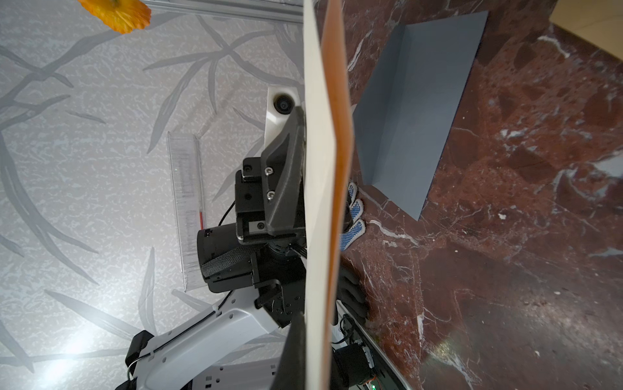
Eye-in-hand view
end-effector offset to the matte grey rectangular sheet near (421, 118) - Right 5.9 in, then up 1.8 in, then forward 9.3 in
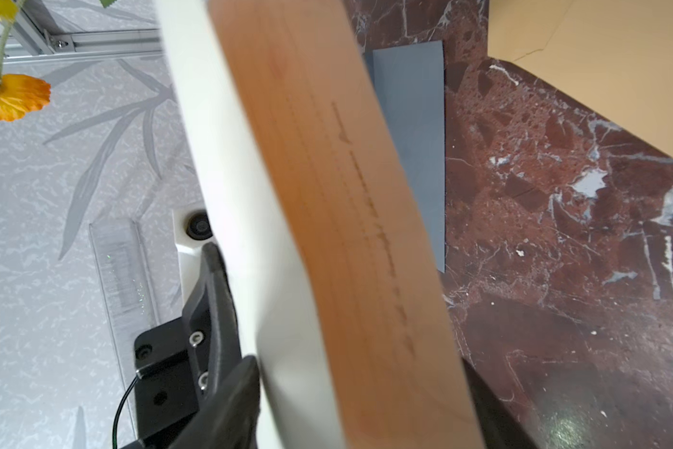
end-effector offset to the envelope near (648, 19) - Right 5.9 in, then up 3.3 in, then forward 4.7 in
